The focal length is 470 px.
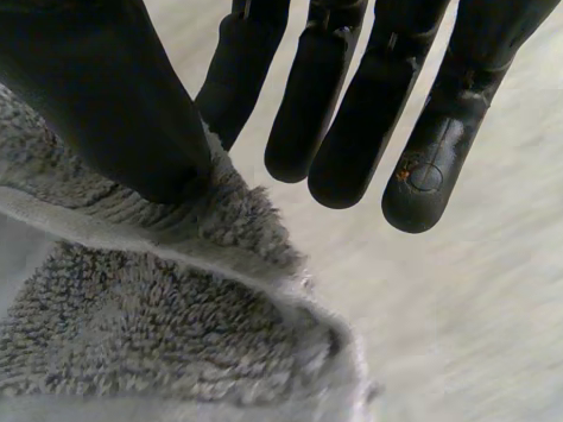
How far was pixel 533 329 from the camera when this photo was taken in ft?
1.726

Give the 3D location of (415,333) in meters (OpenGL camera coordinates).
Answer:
(0.153, -0.141, -0.539)

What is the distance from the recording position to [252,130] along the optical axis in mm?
571

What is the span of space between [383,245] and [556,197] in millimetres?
200

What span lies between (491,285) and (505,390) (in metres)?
0.118

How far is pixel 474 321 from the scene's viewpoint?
1.748 feet

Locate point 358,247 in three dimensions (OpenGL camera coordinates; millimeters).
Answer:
(89, -43, -550)

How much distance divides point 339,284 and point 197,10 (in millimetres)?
381

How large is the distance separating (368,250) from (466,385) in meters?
0.187

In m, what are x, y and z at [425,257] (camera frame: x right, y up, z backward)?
(0.166, -0.053, -0.542)

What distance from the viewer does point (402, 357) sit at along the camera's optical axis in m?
0.539

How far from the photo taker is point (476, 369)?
53.0cm

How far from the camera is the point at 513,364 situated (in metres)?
0.526

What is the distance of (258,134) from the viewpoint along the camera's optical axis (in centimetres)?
57.0

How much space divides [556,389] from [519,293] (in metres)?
0.112

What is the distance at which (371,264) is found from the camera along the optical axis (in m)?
0.548

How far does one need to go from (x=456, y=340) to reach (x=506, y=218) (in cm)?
15.0

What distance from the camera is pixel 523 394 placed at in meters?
0.523
